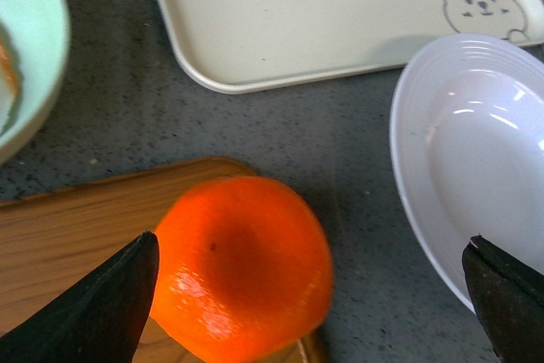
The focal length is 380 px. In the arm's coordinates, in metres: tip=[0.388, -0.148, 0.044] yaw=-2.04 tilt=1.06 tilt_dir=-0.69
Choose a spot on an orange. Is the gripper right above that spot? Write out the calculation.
Orange: pixel (244, 287)
Spot straight below the gripper: (258, 274)
Error right in the picture ≈ -0.004 m
Error up in the picture ≈ -0.004 m
Picture right, in the arm's axes = (cos(yaw), sin(yaw)) = (cos(-2.04), sin(-2.04)) = (-0.452, -0.892)
Picture up, in the arm's axes = (-sin(yaw), cos(yaw)) = (0.892, -0.452)
Move = error right · picture right + error up · picture up = -0.004 · (-0.452, -0.892) + (-0.004) · (0.892, -0.452) = (-0.002, 0.005) m
Target = tip + move = (0.388, -0.148) + (-0.002, 0.005) = (0.386, -0.143) m
Distance to move = √((-0.002)² + 0.005²) = 0.005 m
Lined up (within 0.02 m)? 0.005 < 0.02, so yes
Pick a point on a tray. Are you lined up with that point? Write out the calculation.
Tray: pixel (268, 10)
Spot straight below the gripper: (258, 274)
Error right in the picture ≈ 0.019 m
Error up in the picture ≈ 0.198 m
Picture right, in the arm's axes = (cos(yaw), sin(yaw)) = (cos(-2.04), sin(-2.04)) = (-0.452, -0.892)
Picture up, in the arm's axes = (-sin(yaw), cos(yaw)) = (0.892, -0.452)
Move = error right · picture right + error up · picture up = 0.019 · (-0.452, -0.892) + 0.198 · (0.892, -0.452) = (0.168, -0.106) m
Target = tip + move = (0.388, -0.148) + (0.168, -0.106) = (0.556, -0.254) m
Distance to move = √(0.168² + (-0.106)²) = 0.199 m
Lined up (within 0.02 m)? 0.199 ≥ 0.02, so no
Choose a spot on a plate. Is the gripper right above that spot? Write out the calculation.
Plate: pixel (487, 121)
Spot straight below the gripper: (258, 274)
Error right in the picture ≈ 0.200 m
Error up in the picture ≈ 0.144 m
Picture right, in the arm's axes = (cos(yaw), sin(yaw)) = (cos(-2.04), sin(-2.04)) = (-0.452, -0.892)
Picture up, in the arm's axes = (-sin(yaw), cos(yaw)) = (0.892, -0.452)
Move = error right · picture right + error up · picture up = 0.200 · (-0.452, -0.892) + 0.144 · (0.892, -0.452) = (0.038, -0.243) m
Target = tip + move = (0.388, -0.148) + (0.038, -0.243) = (0.426, -0.391) m
Distance to move = √(0.038² + (-0.243)²) = 0.246 m
Lined up (within 0.02 m)? 0.246 ≥ 0.02, so no
